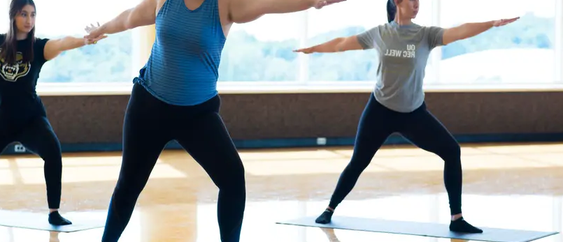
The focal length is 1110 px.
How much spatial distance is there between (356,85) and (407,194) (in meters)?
5.04

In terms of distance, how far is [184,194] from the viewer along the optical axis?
7.98 meters

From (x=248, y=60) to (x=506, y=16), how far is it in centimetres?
345

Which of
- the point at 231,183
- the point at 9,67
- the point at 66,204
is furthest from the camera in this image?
the point at 66,204

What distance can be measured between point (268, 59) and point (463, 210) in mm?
6052

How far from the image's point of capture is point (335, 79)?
1331 centimetres

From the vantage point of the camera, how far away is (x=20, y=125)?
6319 mm

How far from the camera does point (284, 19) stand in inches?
514

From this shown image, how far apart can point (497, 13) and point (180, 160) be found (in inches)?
204

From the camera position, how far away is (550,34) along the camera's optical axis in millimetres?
14015

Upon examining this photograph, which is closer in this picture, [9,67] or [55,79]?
[9,67]

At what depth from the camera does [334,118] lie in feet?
40.4

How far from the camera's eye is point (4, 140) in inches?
252

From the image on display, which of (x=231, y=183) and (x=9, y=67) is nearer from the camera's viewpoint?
(x=231, y=183)

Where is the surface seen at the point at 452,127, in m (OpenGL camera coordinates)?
(1.98, -0.08, -12.73)

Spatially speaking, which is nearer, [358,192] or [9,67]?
[9,67]

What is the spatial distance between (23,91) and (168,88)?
2091 mm

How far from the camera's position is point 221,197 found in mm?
4573

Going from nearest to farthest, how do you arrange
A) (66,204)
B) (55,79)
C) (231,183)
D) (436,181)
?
(231,183)
(66,204)
(436,181)
(55,79)

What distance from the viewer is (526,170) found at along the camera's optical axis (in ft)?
32.3

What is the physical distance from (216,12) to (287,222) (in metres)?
2.43

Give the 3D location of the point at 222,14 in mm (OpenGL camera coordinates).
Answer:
(-230, 418, -4370)

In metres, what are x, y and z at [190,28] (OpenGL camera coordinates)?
(-0.35, 0.36, -4.35)
